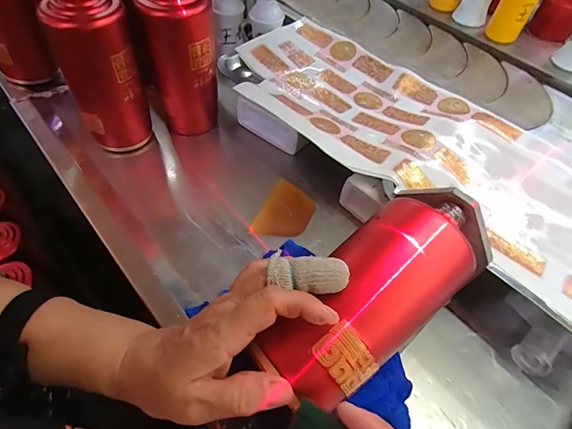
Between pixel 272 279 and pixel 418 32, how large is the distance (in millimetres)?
621

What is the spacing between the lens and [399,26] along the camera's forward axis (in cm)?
65.7

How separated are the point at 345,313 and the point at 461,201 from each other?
0.474 feet

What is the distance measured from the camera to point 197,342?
21.0 cm

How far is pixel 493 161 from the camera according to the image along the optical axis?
42.5 cm

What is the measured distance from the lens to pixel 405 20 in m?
0.668

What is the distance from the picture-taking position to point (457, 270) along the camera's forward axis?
0.855ft

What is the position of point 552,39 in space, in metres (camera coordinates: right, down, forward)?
(0.518, -0.341, 0.680)

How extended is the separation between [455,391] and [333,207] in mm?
227

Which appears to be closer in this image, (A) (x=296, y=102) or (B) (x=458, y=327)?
(B) (x=458, y=327)

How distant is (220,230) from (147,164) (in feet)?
0.582

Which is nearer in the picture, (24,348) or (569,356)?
(24,348)

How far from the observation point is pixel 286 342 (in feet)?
0.781

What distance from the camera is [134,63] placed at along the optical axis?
388 millimetres

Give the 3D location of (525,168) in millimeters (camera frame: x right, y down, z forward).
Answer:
(286, -56, 419)

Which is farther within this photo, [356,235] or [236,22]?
[236,22]

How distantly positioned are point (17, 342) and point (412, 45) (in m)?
0.689

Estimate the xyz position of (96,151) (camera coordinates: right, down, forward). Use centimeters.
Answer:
(-24.8, -8.2, 45.0)

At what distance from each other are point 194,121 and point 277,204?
0.567ft

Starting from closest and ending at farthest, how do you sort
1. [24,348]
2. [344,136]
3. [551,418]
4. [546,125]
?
[24,348] → [551,418] → [344,136] → [546,125]

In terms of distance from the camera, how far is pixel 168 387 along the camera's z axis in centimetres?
20.6

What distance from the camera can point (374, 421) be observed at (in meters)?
0.190

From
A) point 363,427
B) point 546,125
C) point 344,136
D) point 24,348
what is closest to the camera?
point 363,427
